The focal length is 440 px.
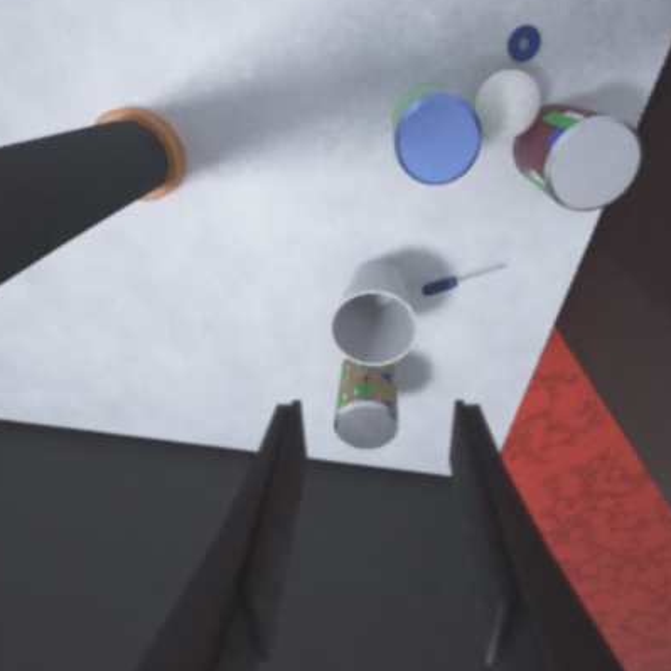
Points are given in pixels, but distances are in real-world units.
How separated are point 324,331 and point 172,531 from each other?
32.4 cm

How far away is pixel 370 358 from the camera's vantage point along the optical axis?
46.0 cm

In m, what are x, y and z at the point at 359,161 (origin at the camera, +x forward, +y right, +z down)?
(0.441, 0.026, -0.182)

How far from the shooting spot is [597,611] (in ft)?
6.526

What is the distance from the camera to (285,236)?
0.496 metres

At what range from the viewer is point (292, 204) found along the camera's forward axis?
0.474 metres

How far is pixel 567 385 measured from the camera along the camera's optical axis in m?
1.315

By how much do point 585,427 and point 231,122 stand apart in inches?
56.62

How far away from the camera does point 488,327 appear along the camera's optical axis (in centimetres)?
53.4

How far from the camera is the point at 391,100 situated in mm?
407

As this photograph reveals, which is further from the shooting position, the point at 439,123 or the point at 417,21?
the point at 417,21

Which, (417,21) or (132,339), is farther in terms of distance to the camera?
(132,339)

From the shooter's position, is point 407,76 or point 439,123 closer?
point 439,123

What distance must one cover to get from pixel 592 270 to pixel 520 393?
585mm

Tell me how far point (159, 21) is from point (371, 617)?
0.659 meters

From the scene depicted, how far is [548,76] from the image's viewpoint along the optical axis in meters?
0.380

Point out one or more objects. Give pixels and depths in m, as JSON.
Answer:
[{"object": "cup", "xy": [373, 316], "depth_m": 0.514}, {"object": "screwdriver", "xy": [449, 282], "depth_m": 0.492}, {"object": "ball", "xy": [508, 103], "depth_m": 0.349}, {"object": "gear", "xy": [531, 42], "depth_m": 0.362}, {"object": "can", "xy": [435, 135], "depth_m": 0.310}]

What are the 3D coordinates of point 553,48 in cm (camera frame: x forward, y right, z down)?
(36.8, 19.8, -26.2)
